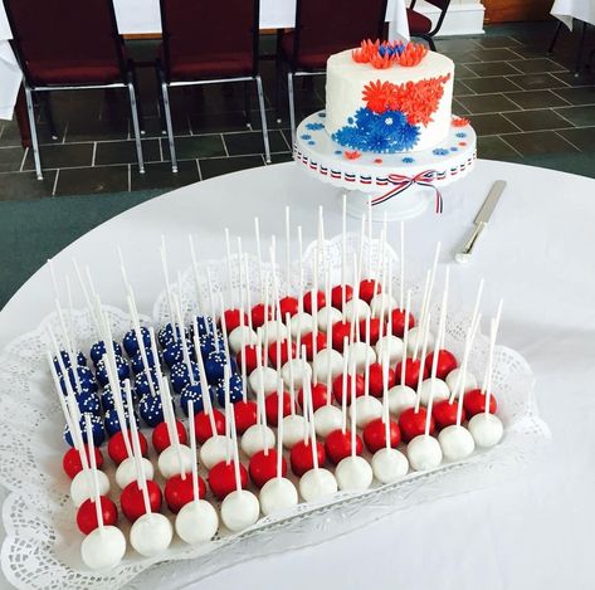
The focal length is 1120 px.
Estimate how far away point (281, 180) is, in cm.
187.1
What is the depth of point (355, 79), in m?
1.752
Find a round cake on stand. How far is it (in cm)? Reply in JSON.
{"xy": [388, 130], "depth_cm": 173.4}
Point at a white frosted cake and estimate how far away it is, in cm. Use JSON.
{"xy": [389, 97], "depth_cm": 175.1}
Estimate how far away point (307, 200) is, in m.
1.813
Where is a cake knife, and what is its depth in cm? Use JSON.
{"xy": [481, 220], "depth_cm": 171.9}
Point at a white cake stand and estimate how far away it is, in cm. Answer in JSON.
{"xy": [386, 170], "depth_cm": 170.4}
